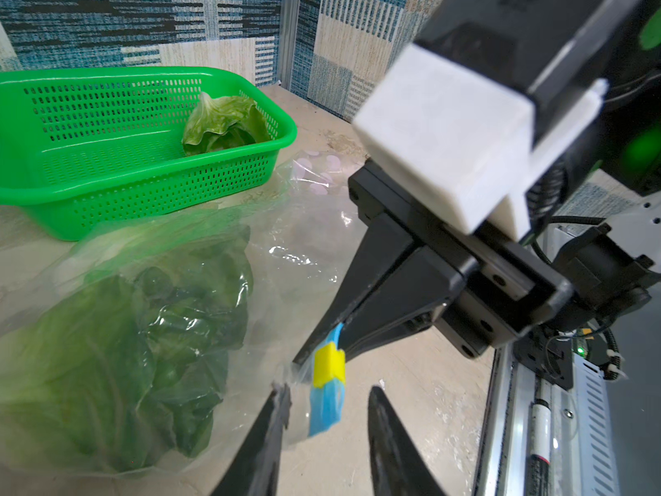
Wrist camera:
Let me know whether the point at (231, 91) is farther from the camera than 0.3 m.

yes

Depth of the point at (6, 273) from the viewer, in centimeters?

28.7 cm.

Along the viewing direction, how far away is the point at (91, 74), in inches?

That's 15.8 in.

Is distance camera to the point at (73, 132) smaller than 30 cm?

no

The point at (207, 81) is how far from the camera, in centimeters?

Maybe 50.9 cm.

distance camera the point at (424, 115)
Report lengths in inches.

About 2.3 in.

